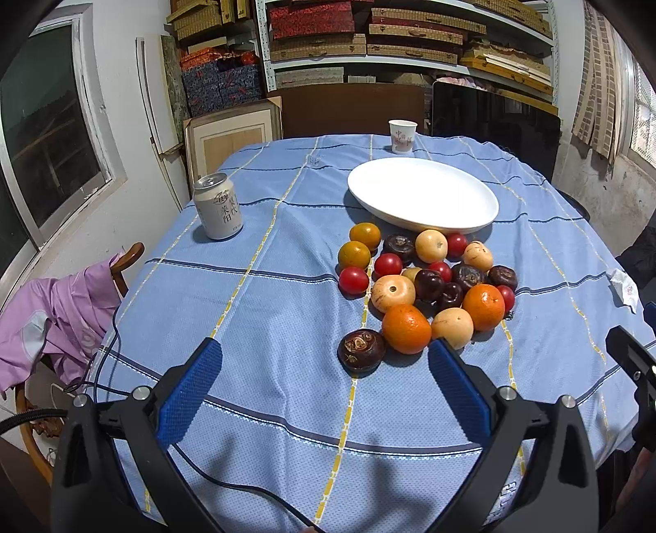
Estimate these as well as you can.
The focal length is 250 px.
**In terms of distance to the camera, which is greater: the spot at pixel <191, 87> or the spot at pixel <113, 193>?**
Of the pair the spot at pixel <191, 87> and the spot at pixel <113, 193>, the one farther out is the spot at pixel <191, 87>.

**Given 2 meters, is the spot at pixel <466, 95> nearer the camera than that? Answer yes or no.**
yes

**The spot at pixel <385, 285> and the spot at pixel <183, 272>: which is further from the camera?**
Of the spot at pixel <385, 285> and the spot at pixel <183, 272>, the one sitting further away is the spot at pixel <183, 272>.

**How far is the spot at pixel <445, 260> from where the picture was taken?**
Measured from the camera, the spot at pixel <445, 260> is 0.297 meters away.

